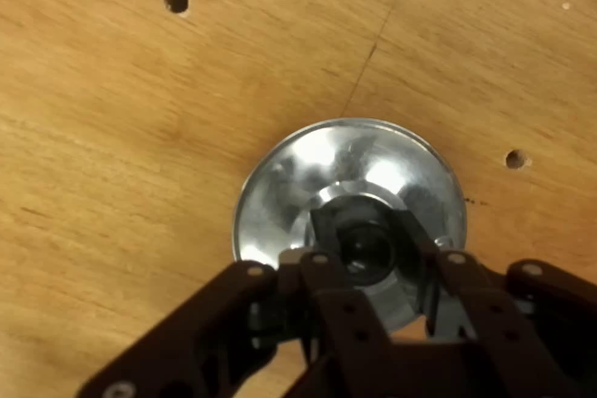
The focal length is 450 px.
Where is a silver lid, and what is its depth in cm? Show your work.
Location: (347, 156)
Opposite edges: (238, 201), (456, 177)
Size in pixels = sqrt((456 - 238)^2 + (201 - 177)^2) = 219 px
Physical size ≈ 8.4 cm
Distance from the camera = focal length * physical size / size in pixels = 450 * 8.4 / 219 = 17.3 cm
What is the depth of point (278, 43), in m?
0.177
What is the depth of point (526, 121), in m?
0.187
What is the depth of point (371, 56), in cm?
17.9
